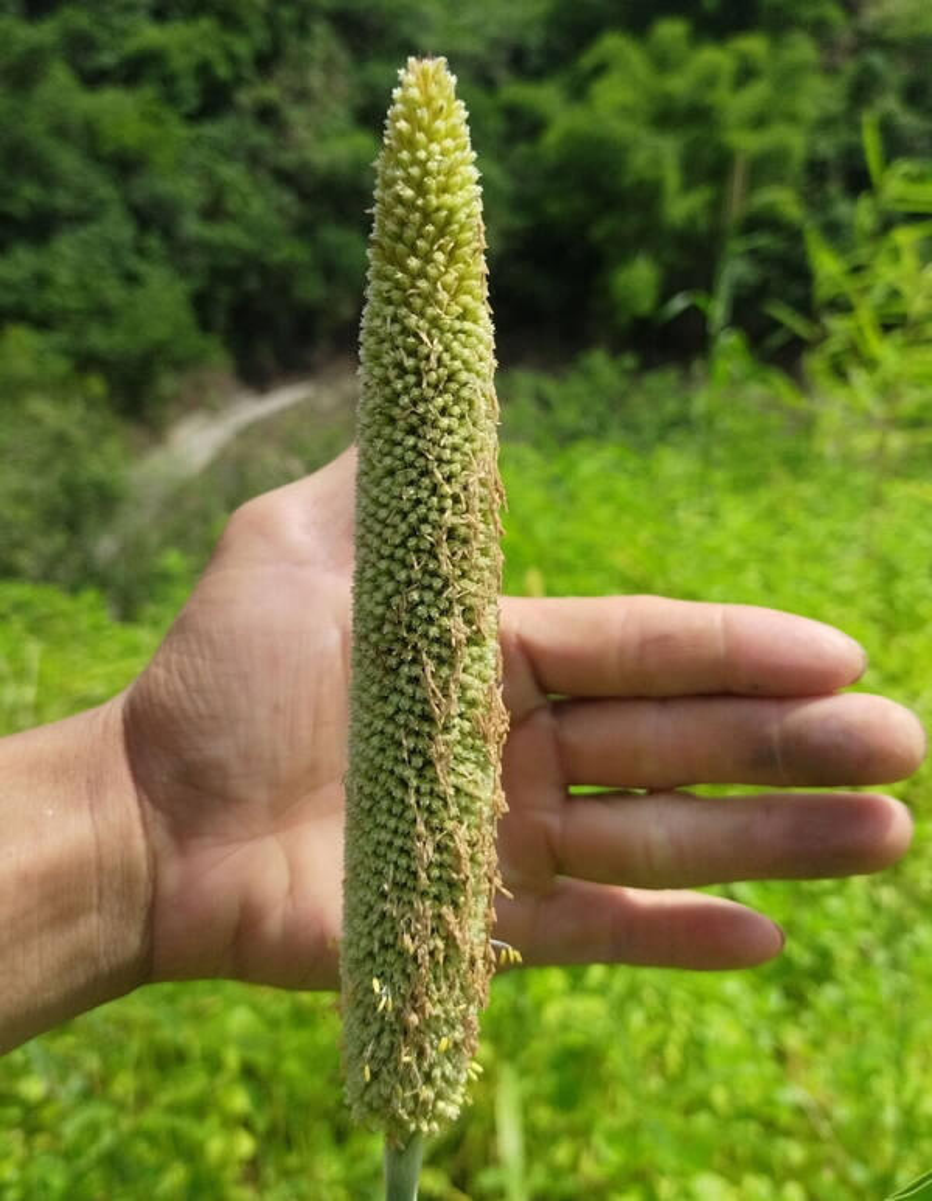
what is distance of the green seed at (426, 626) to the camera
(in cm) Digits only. 33.8
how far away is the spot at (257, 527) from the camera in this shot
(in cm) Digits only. 46.9
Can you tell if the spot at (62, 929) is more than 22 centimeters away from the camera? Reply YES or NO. YES
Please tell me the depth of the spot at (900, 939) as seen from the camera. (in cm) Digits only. 49.9
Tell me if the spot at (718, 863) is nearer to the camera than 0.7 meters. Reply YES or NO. YES
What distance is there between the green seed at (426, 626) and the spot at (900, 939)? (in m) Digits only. 0.244
